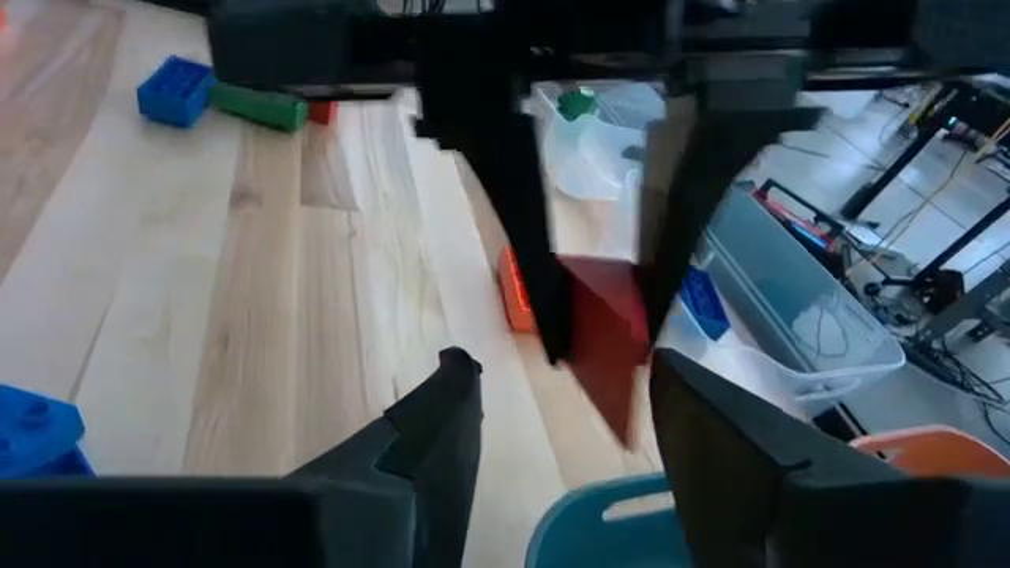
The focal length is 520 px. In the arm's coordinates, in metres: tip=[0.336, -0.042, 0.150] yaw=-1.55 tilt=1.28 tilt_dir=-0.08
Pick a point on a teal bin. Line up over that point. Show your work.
Teal bin: at (579, 538)
Going straight down, the gripper lands: below the image
Gap right in the image ≈ 0.052 m
Gap up in the image ≈ 0.024 m
Image right, in the arm's axes = (cos(yaw), sin(yaw)) = (cos(-1.55), sin(-1.55)) = (0.021, -1.000)
Image up, in the arm's axes = (-sin(yaw), cos(yaw)) = (1.000, 0.021)
Move = gap right × image right + gap up × image up = 0.052 × (0.021, -1.000) + 0.024 × (1.000, 0.021) = (0.025, -0.051) m
Goal = tip + move = (0.336, -0.042) + (0.025, -0.051) = (0.361, -0.093) m
Distance to move = √(0.025² + (-0.051)²) = 0.057 m
Lined up before the move (within 0.02 m)? 0.057 ≥ 0.02, so no
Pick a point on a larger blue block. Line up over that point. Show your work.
Larger blue block: at (40, 420)
Going straight down, the gripper lands: below the image
Gap right in the image ≈ -0.152 m
Gap up in the image ≈ 0.043 m
Image right, in the arm's axes = (cos(yaw), sin(yaw)) = (cos(-1.55), sin(-1.55)) = (0.021, -1.000)
Image up, in the arm's axes = (-sin(yaw), cos(yaw)) = (1.000, 0.021)
Move = gap right × image right + gap up × image up = -0.152 × (0.021, -1.000) + 0.043 × (1.000, 0.021) = (0.040, 0.153) m
Goal = tip + move = (0.336, -0.042) + (0.040, 0.153) = (0.376, 0.111) m
Distance to move = √(0.040² + 0.153²) = 0.158 m
Lined up before the move (within 0.02 m)? 0.158 ≥ 0.02, so no
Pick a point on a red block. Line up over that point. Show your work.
Red block: at (317, 119)
Going straight down, the gripper lands: below the image
Gap right in the image ≈ -0.148 m
Gap up in the image ≈ 0.360 m
Image right, in the arm's axes = (cos(yaw), sin(yaw)) = (cos(-1.55), sin(-1.55)) = (0.021, -1.000)
Image up, in the arm's axes = (-sin(yaw), cos(yaw)) = (1.000, 0.021)
Move = gap right × image right + gap up × image up = -0.148 × (0.021, -1.000) + 0.360 × (1.000, 0.021) = (0.357, 0.156) m
Goal = tip + move = (0.336, -0.042) + (0.357, 0.156) = (0.693, 0.114) m
Distance to move = √(0.357² + 0.156²) = 0.390 m
Lined up before the move (within 0.02 m)? 0.390 ≥ 0.02, so no
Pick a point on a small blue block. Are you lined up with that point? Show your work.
Small blue block: at (174, 93)
Going straight down, the gripper lands: below the image
Gap right in the image ≈ -0.229 m
Gap up in the image ≈ 0.293 m
Image right, in the arm's axes = (cos(yaw), sin(yaw)) = (cos(-1.55), sin(-1.55)) = (0.021, -1.000)
Image up, in the arm's axes = (-sin(yaw), cos(yaw)) = (1.000, 0.021)
Move = gap right × image right + gap up × image up = -0.229 × (0.021, -1.000) + 0.293 × (1.000, 0.021) = (0.288, 0.235) m
Goal = tip + move = (0.336, -0.042) + (0.288, 0.235) = (0.624, 0.193) m
Distance to move = √(0.288² + 0.235²) = 0.372 m
Lined up (within 0.02 m)? 0.372 ≥ 0.02, so no
